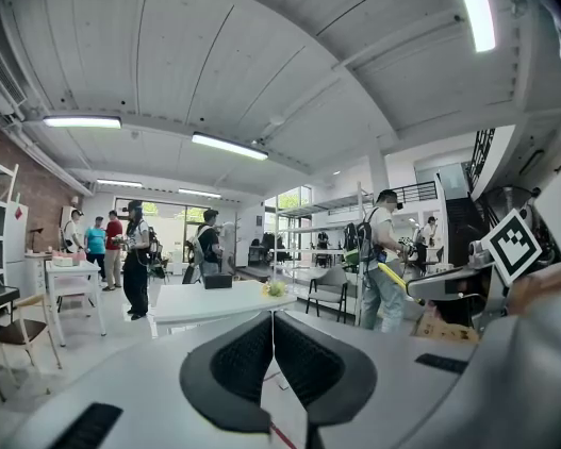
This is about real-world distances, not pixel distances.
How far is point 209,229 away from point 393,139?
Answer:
3.08 m
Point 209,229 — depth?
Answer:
2.04 m
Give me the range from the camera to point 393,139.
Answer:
2.11 m
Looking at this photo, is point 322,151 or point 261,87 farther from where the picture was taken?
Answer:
Point 322,151
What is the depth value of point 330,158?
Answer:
3.07 m
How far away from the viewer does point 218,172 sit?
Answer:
3.71 m
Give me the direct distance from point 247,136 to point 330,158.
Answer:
1.67 m
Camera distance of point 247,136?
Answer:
2.44 m
